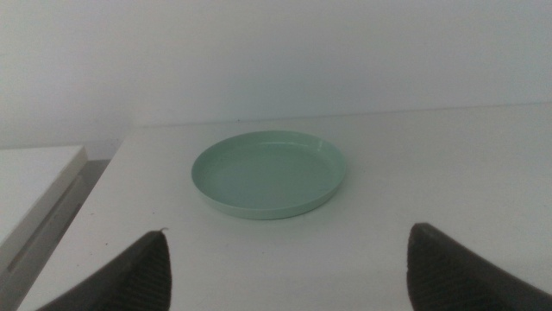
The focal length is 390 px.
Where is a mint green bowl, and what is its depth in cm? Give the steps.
Position in the image: (267, 174)
Edges: (191, 174), (343, 174)
Size in the image = 343 - 191 = 152 px
Actual size ≈ 17.9 cm
Depth = focal length × actual size / size in the image = 390 × 17.9 / 152 = 45.9 cm
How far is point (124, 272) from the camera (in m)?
0.090
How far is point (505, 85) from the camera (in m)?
0.630
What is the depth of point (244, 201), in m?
0.433
